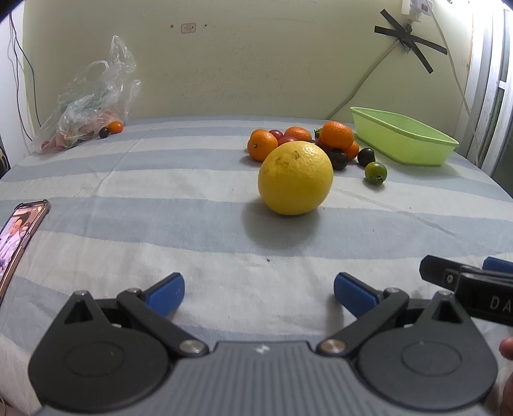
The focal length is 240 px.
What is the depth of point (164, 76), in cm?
43.6
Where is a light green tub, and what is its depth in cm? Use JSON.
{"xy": [401, 138], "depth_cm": 28.0}
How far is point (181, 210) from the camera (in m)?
0.207
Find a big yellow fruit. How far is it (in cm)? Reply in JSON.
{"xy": [296, 172], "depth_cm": 17.3}
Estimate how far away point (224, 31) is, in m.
0.381
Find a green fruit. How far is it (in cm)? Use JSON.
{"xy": [376, 172], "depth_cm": 24.3}
